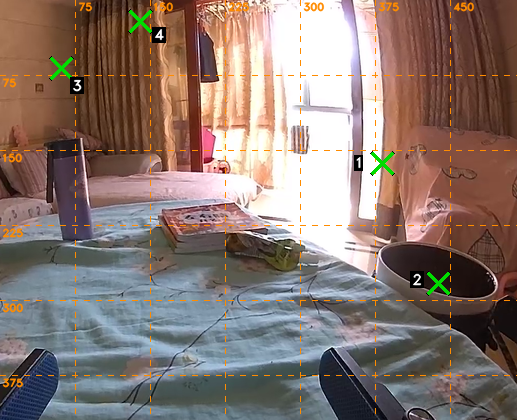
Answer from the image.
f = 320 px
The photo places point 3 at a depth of 2.44m.
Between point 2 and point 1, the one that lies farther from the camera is point 1.
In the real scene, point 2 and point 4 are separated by 2.86m, point to point.
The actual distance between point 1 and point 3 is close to 2.90m.
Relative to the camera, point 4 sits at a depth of 2.32m.
